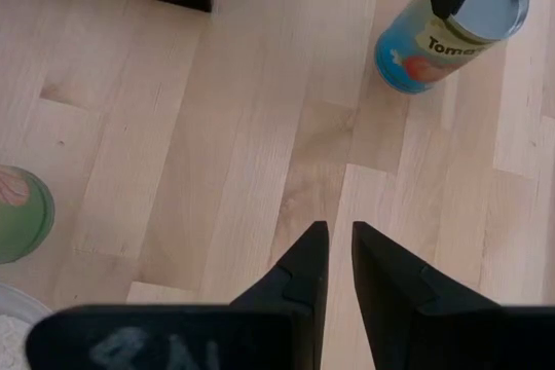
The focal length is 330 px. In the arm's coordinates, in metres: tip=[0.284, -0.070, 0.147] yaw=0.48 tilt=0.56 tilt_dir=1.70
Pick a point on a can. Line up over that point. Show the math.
Can: pixel (17, 199)
Spot straight below the gripper: (283, 239)
Gap right in the picture ≈ -0.165 m
Gap up in the picture ≈ 0.021 m
Picture right, in the arm's axes = (cos(yaw), sin(yaw)) = (cos(0.48), sin(0.48)) = (0.887, 0.462)
Picture up, in the arm's axes = (-sin(yaw), cos(yaw)) = (-0.462, 0.887)
Move = gap right × picture right + gap up × picture up = -0.165 × (0.887, 0.462) + 0.021 × (-0.462, 0.887) = (-0.156, -0.058) m
New position = tip + move = (0.284, -0.070) + (-0.156, -0.058) = (0.128, -0.128) m
Distance to move = √((-0.156)² + (-0.058)²) = 0.166 m
Lined up already (within 0.02 m)? 0.166 ≥ 0.02, so no
